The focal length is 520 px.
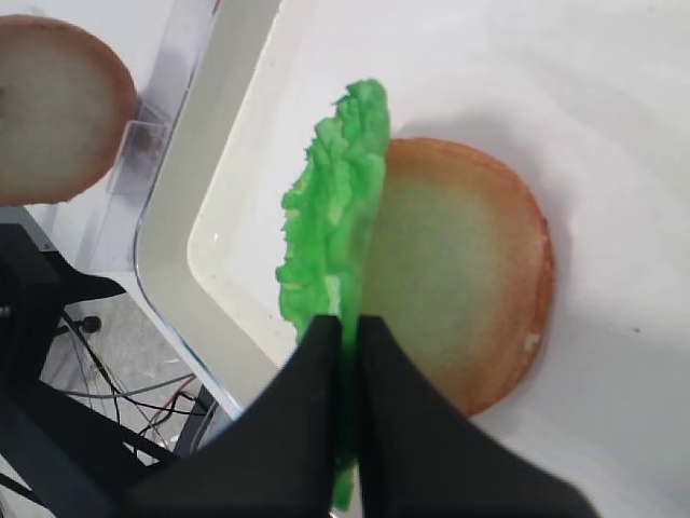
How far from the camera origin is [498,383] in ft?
0.557

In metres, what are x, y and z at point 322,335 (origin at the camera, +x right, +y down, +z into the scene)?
(-0.005, 0.019, 0.106)

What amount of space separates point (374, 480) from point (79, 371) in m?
2.265

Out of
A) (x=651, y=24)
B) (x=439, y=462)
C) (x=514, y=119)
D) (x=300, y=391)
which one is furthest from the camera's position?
(x=514, y=119)

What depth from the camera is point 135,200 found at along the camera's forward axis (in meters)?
0.302

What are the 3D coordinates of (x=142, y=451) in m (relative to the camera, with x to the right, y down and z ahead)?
(-0.175, 0.178, 0.451)

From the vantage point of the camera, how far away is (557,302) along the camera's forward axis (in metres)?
0.173

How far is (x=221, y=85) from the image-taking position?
0.791 ft

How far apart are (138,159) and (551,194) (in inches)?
8.57

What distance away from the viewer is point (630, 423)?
16.3 centimetres

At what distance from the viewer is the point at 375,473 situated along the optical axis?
74 millimetres

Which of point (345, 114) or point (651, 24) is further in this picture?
point (651, 24)

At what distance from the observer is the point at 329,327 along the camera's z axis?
0.110 metres

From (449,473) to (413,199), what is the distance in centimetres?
11.3

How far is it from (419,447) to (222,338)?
0.199m

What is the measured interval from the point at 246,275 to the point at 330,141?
0.139m

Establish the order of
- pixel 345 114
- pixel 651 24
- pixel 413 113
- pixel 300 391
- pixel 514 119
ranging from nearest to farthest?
pixel 300 391 < pixel 345 114 < pixel 651 24 < pixel 514 119 < pixel 413 113

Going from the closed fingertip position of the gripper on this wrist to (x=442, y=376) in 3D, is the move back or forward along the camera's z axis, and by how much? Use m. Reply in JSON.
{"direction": "forward", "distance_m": 0.048}

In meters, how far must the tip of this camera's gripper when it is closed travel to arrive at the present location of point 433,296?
0.054

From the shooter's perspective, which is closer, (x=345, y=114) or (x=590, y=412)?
(x=345, y=114)

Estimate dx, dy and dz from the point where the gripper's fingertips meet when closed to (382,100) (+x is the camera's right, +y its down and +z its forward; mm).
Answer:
(9, -61, 11)

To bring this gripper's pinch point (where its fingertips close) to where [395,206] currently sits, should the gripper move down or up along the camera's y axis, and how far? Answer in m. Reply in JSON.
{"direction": "up", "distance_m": 0.037}

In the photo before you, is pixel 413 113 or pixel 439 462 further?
pixel 413 113

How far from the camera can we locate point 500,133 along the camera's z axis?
0.594 ft

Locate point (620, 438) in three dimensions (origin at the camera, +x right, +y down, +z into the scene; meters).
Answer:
(0.084, 0.061, 0.164)

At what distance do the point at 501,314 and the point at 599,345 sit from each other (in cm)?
3.2

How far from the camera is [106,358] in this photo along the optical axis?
6.516 ft
